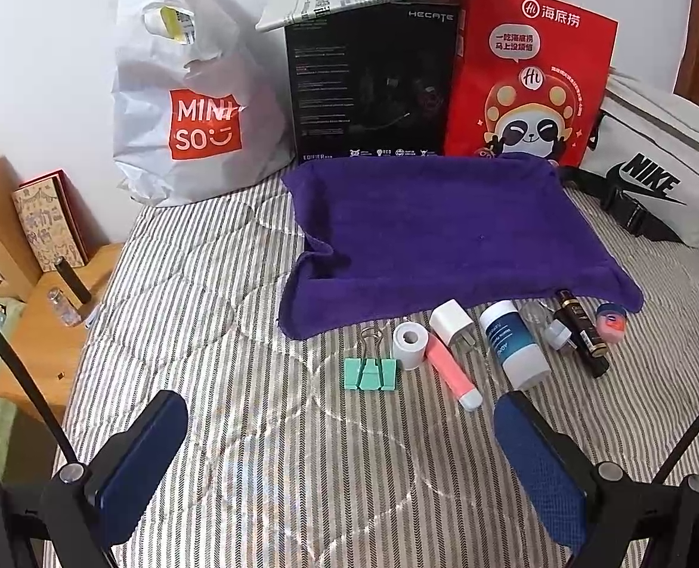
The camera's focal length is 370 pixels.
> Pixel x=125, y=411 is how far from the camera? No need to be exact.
Looks like 11 inches.
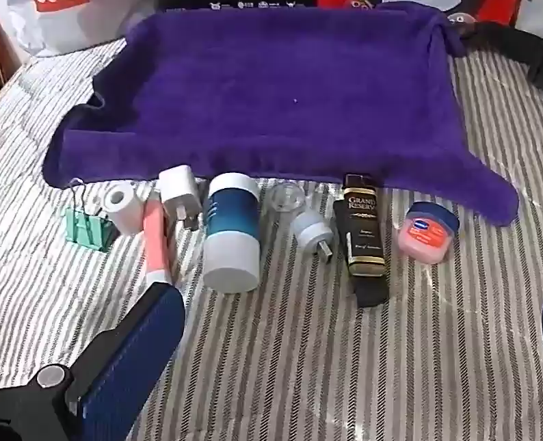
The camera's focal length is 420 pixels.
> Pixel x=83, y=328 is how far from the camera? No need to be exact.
Looks like 11 inches.
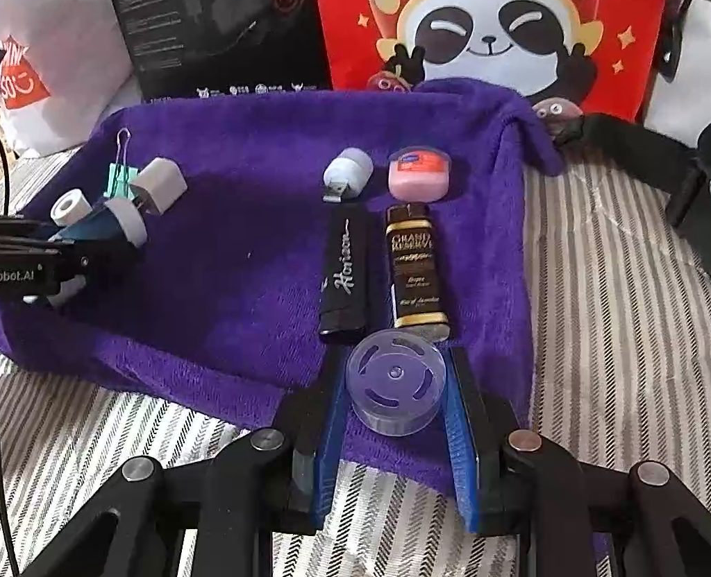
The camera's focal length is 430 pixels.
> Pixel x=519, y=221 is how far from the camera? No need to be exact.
Looks like 7 inches.
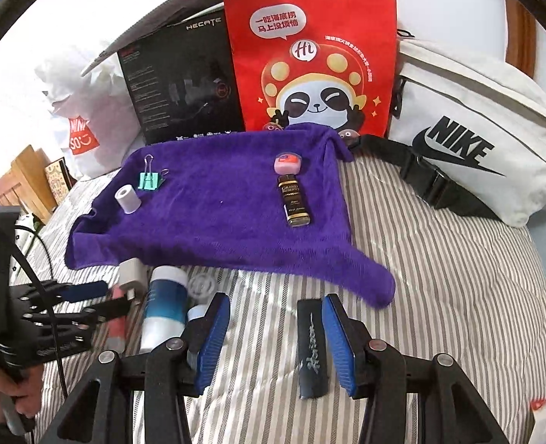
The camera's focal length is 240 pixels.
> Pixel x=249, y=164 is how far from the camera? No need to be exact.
Looks like 13 inches.
